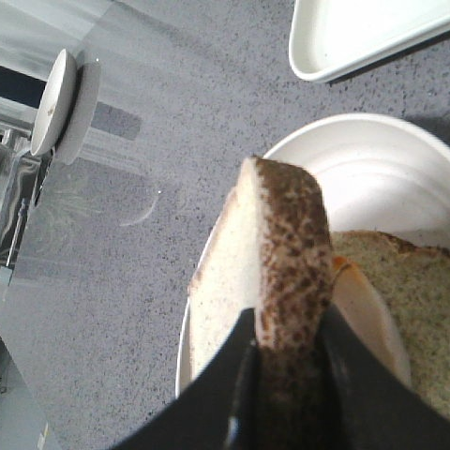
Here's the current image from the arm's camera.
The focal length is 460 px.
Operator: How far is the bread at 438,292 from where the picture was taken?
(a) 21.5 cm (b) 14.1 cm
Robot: (b) 14.1 cm
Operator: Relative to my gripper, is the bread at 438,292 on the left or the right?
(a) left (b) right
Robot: (b) right
